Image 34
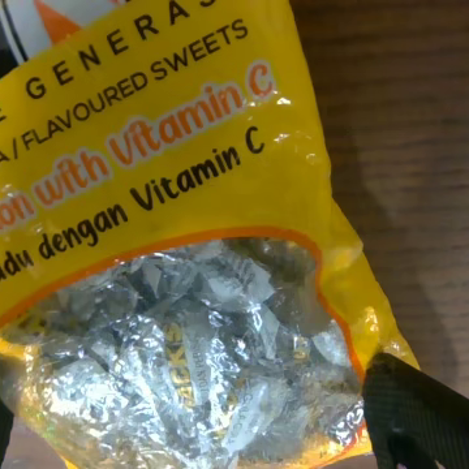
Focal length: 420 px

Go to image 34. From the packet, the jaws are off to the right as seen in the photo.
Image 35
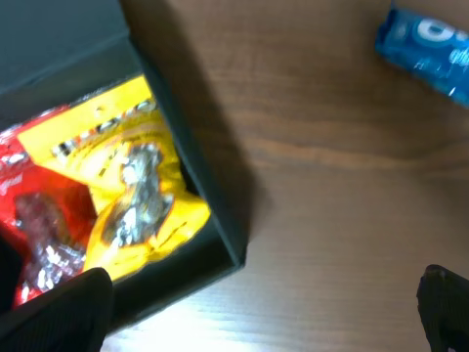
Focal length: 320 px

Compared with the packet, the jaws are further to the left in the image.
